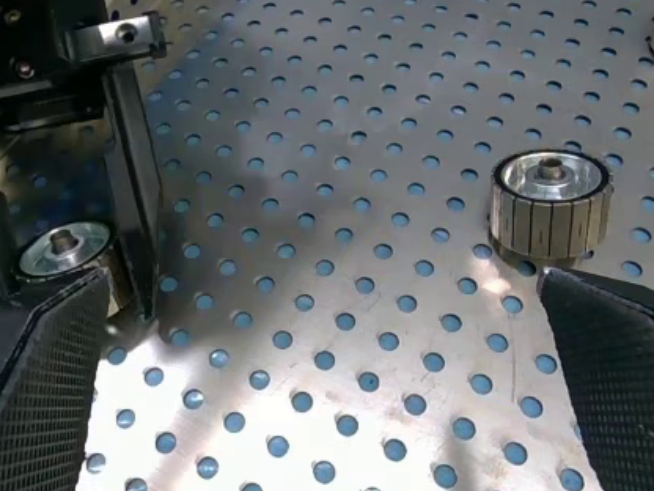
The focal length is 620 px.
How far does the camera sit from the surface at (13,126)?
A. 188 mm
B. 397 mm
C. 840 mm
A.
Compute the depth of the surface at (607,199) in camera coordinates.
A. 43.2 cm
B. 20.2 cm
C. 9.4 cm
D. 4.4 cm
B.
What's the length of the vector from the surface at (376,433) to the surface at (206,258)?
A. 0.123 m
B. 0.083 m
B.
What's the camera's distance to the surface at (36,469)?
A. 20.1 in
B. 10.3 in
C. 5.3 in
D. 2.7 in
D.
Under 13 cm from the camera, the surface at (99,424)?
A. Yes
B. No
B.
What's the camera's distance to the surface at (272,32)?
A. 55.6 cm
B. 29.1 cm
B.
